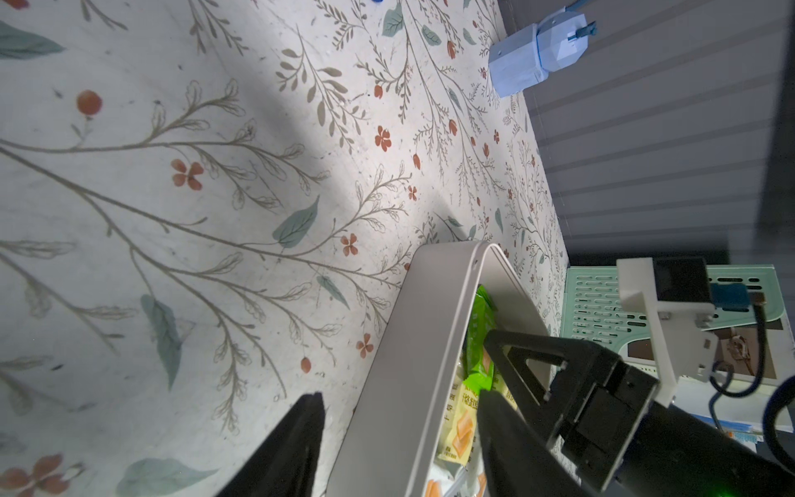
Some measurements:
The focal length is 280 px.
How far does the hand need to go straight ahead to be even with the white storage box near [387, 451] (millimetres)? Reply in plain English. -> 26 mm more.
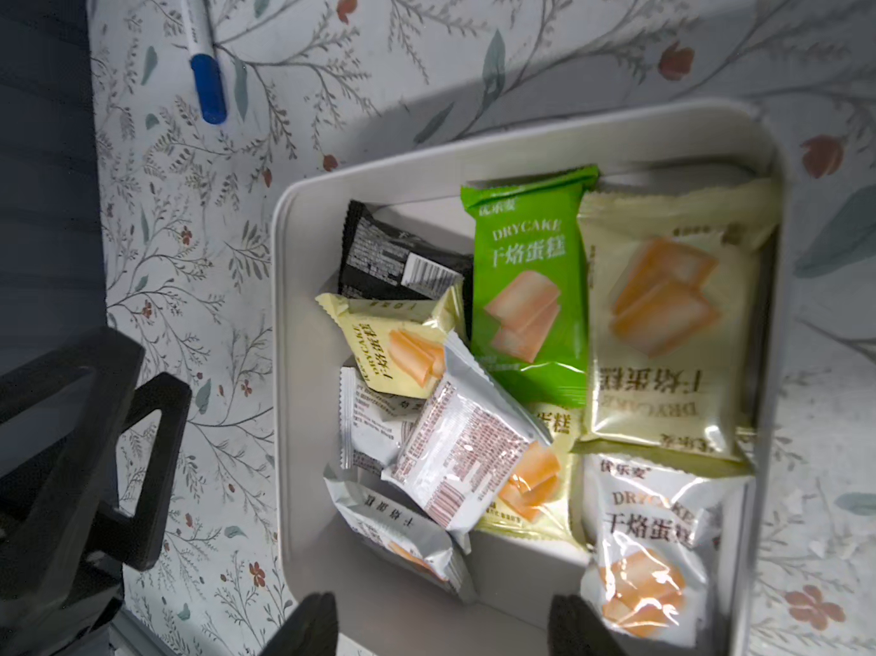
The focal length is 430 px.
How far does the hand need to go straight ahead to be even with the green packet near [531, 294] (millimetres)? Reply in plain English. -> 92 mm more.
